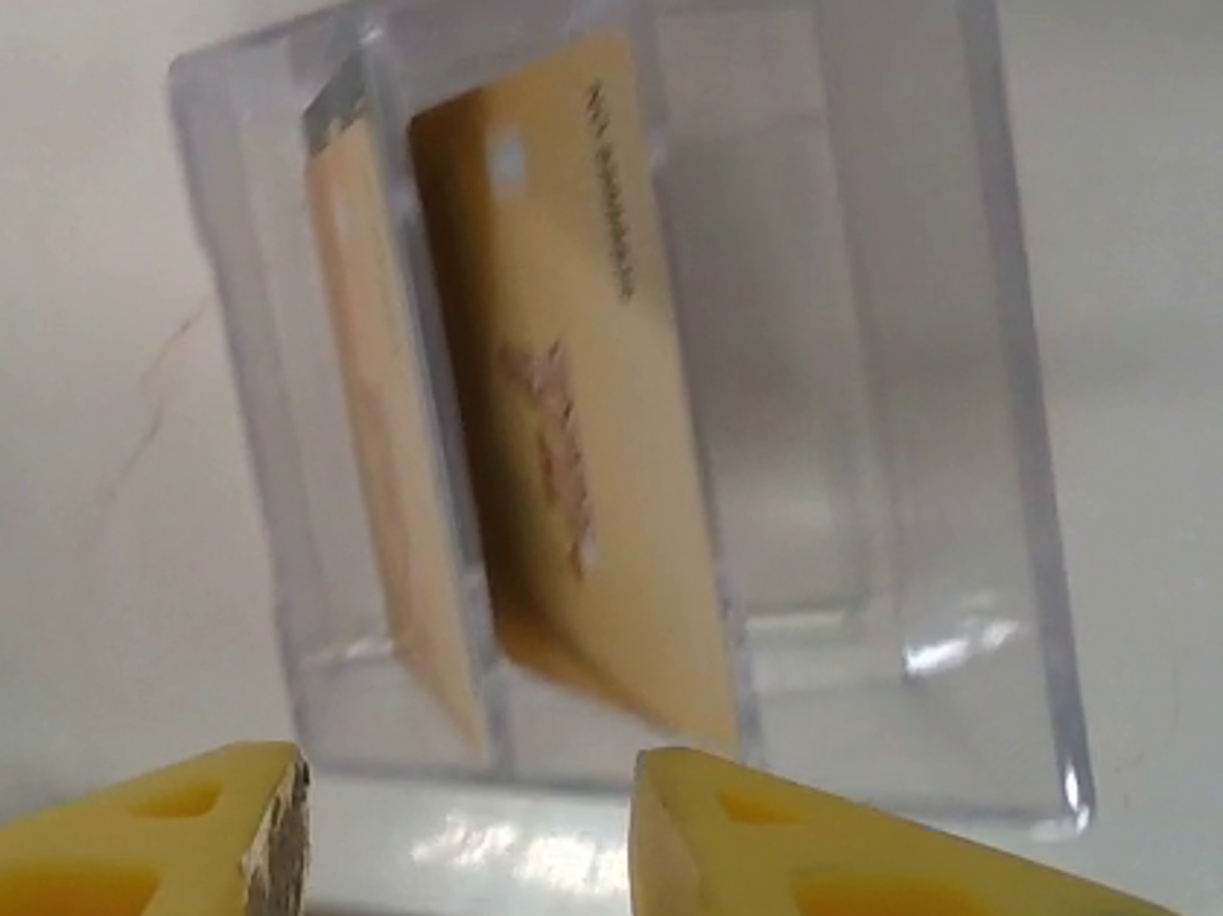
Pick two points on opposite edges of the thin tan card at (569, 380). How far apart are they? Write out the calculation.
True span ≈ 8.3 cm
Edge pixels: (516, 72), (625, 705)
Span in the image = √((625 − 516)² + (705 − 72)²) = 642 px
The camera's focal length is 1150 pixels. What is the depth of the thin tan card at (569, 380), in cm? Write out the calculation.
Depth = focal length × true span ÷ span in the image = 1150 × 8.3 ÷ 642 = 14.9 cm
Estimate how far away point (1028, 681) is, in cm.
17.5
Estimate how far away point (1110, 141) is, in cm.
16.0
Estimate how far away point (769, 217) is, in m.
0.176
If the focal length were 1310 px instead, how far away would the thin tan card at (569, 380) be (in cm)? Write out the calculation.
Depth = focal length × true span ÷ span in the image = 1310 × 8.3 ÷ 642 = 16.9 cm
